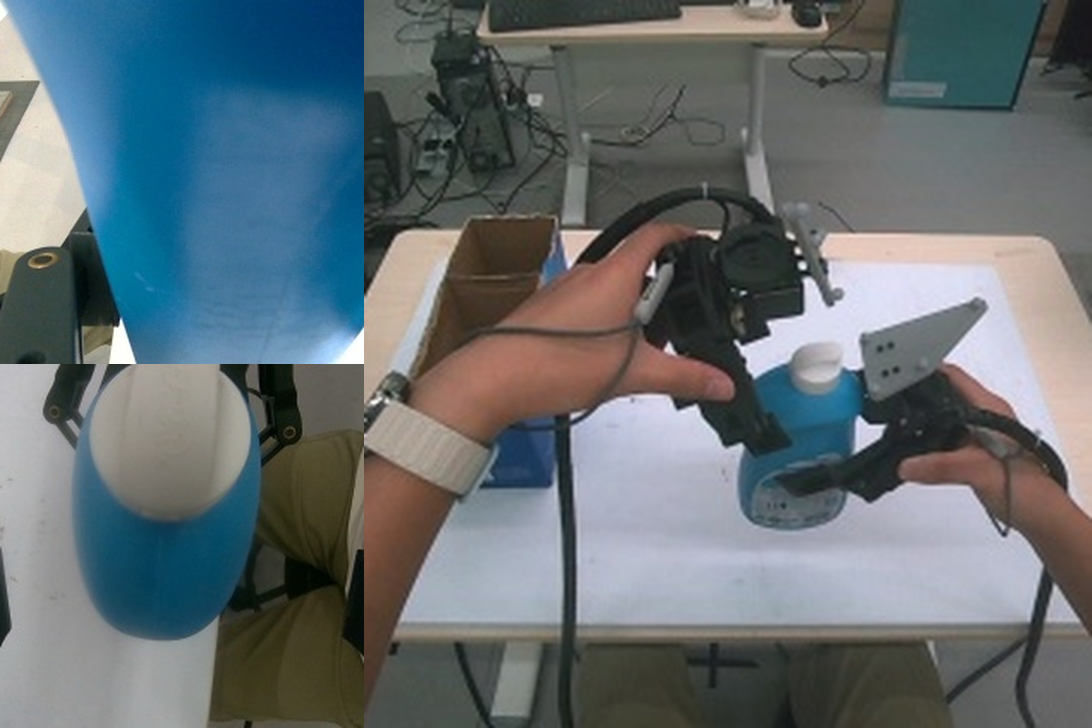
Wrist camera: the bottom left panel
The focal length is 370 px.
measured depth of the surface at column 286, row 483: 51.3 centimeters.
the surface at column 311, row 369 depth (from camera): 111.3 centimeters.
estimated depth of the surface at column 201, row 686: 36.3 centimeters.
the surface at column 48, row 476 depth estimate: 36.9 centimeters.
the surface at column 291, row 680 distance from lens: 49.1 centimeters.
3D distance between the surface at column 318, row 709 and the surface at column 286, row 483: 29.0 centimeters.
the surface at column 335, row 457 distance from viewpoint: 51.3 centimeters.
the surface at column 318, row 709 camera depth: 48.9 centimeters.
